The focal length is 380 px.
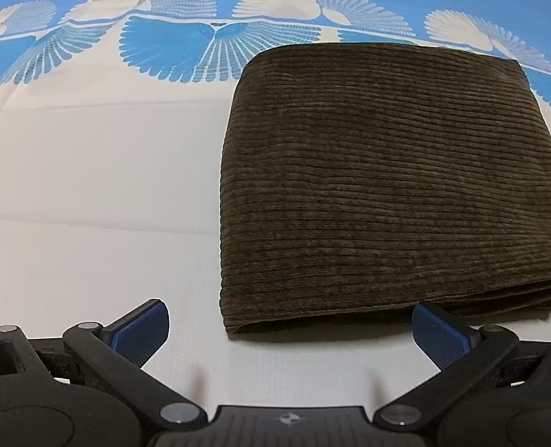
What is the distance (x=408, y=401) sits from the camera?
2.54 inches

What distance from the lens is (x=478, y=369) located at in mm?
74

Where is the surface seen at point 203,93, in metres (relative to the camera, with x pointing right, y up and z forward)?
(-0.078, 0.139, 0.382)

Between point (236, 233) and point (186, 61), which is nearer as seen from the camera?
point (236, 233)

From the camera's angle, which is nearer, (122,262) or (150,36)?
(122,262)

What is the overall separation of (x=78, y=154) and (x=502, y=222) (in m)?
0.375

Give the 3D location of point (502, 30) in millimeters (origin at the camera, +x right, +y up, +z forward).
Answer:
(431, 371, 555)

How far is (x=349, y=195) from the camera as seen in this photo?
249 mm

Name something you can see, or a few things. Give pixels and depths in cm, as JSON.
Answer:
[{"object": "folded dark-brown corduroy pants", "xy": [394, 190], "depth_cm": 25.2}, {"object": "blue-and-white patterned bed", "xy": [51, 190], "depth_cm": 30.2}]

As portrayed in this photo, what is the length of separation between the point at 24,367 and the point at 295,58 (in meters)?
0.323

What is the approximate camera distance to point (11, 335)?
0.082m

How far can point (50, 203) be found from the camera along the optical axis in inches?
11.56

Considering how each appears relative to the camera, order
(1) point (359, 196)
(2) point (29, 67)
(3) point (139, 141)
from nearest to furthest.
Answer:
1. (1) point (359, 196)
2. (3) point (139, 141)
3. (2) point (29, 67)

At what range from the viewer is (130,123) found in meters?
0.352

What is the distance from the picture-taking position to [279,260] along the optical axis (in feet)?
0.767

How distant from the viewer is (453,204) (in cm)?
24.9

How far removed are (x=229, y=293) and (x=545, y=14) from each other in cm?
100.0

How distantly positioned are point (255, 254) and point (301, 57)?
0.634ft
